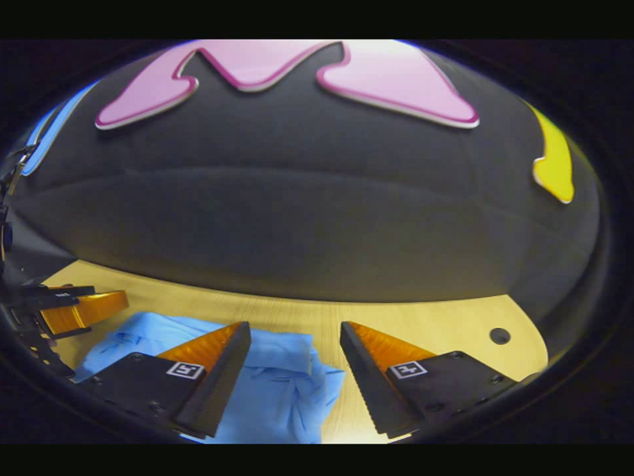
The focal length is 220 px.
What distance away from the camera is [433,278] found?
0.32 metres

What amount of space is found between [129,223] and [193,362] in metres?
0.29

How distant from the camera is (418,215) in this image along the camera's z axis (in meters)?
0.24

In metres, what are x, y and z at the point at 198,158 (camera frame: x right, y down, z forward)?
(-0.127, -0.101, 0.189)

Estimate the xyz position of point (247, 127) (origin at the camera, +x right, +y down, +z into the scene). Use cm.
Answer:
(-6.5, -12.6, 17.6)

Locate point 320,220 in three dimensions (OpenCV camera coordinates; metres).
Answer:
(0.004, -0.023, 0.244)

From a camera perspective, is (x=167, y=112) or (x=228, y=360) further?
(x=167, y=112)

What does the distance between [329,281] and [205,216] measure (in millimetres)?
205

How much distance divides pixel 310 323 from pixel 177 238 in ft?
0.80

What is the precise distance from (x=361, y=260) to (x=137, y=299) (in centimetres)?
39.1

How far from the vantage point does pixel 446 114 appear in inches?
6.30

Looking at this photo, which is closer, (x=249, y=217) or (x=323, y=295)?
(x=249, y=217)

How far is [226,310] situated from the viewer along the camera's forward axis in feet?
0.96

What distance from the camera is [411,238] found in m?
0.26

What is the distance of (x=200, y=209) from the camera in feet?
0.74

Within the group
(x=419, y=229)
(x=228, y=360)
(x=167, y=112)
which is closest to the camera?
(x=228, y=360)

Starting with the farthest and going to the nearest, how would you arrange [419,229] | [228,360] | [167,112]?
[419,229] → [167,112] → [228,360]

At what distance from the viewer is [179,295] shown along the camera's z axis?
0.987 ft

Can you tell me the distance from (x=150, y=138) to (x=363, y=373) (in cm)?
31.3

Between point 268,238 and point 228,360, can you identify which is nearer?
point 228,360

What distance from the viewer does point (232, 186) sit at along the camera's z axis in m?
0.21

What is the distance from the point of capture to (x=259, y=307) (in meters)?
0.32

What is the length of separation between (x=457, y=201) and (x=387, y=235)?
114 mm
